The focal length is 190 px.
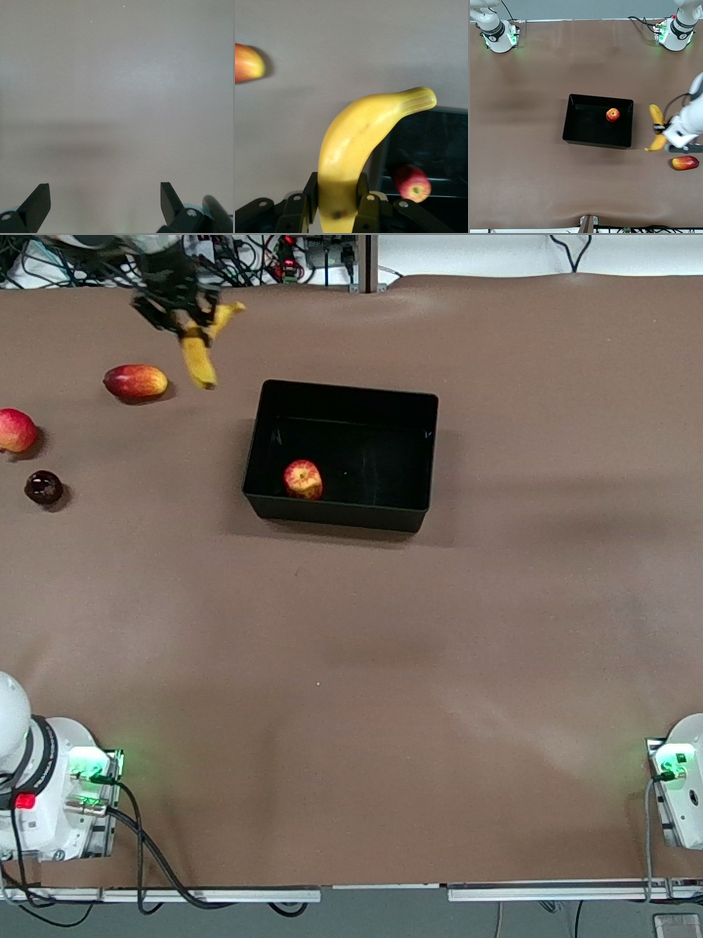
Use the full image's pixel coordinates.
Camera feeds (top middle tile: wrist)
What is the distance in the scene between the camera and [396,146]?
413 mm

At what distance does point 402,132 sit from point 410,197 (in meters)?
0.132

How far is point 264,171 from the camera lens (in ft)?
1.315

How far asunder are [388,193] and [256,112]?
1.121 ft

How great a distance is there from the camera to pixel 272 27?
0.332 meters

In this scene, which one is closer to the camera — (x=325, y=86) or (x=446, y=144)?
(x=325, y=86)

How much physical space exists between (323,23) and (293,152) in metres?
0.259

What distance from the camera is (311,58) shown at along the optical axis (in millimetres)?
351

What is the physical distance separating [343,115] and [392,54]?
0.887ft

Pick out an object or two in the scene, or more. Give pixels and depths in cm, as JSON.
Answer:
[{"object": "box", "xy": [455, 127], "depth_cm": 41.4}, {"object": "banana", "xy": [358, 151], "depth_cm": 13.0}, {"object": "apple", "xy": [412, 182], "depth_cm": 36.3}]

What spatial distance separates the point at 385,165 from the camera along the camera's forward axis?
1.385 feet

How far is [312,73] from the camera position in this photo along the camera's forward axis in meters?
0.358

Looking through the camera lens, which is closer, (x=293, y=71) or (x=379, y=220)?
(x=379, y=220)

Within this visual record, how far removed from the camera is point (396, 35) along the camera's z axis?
35.5 cm

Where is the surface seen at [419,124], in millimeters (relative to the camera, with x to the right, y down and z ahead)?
(146, 16, 404)

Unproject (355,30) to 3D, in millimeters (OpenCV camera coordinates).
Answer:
(8, -158, 346)

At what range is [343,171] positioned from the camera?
0.424 ft

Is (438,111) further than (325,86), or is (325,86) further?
(438,111)
